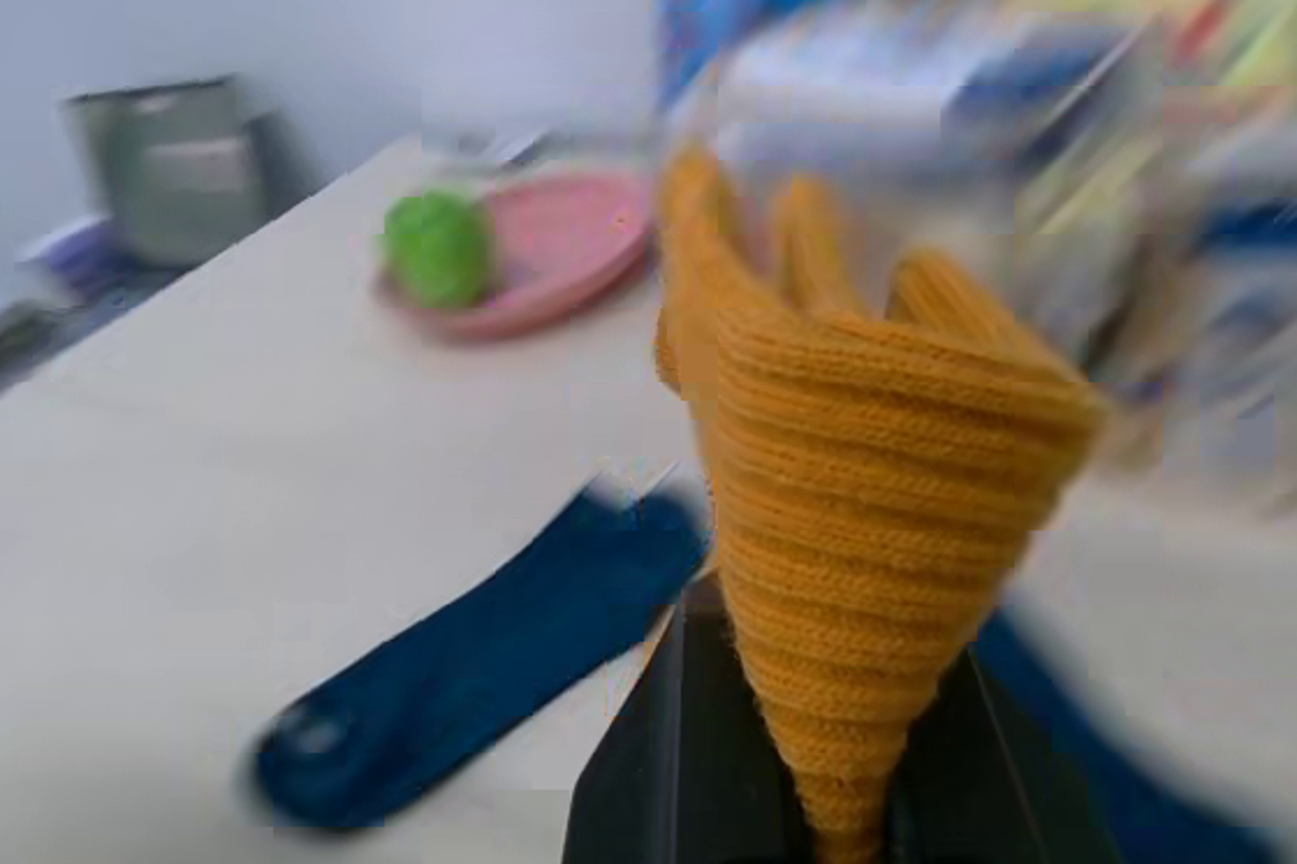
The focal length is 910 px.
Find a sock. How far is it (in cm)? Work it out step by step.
Position in the image: (360, 749)
Endpoints: (279, 811), (686, 512)
Apparent size = √((686 - 279)² + (811 - 512)²) = 505 px
Real size ≈ 19.4 cm
Distance from the camera = focal length × real size / apparent size = 910 × 19.4 / 505 = 35.0 cm
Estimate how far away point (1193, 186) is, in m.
0.291
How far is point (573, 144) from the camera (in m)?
0.785
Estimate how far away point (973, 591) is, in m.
0.061
